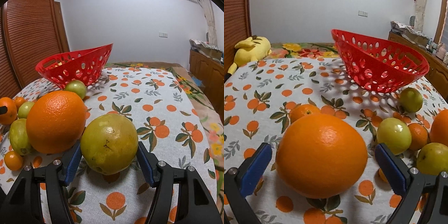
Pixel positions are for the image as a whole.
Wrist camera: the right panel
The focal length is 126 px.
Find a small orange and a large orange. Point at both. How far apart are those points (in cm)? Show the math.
Small orange: pixel (303, 111), depth ≈ 15.6 cm
Large orange: pixel (322, 155), depth ≈ 8.1 cm
Offset across the image ≈ 3.7 cm
Depth offset = 15.6 - 8.1 = 7.5 cm
Total distance = sqrt(offset across the image^2 + depth offset^2) = sqrt(3.7^2 + 7.5^2) = 8.4 cm
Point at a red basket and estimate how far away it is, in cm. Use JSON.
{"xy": [380, 64], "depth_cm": 17.1}
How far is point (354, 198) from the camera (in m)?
0.12
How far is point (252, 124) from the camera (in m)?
0.18
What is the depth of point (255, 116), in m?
0.19
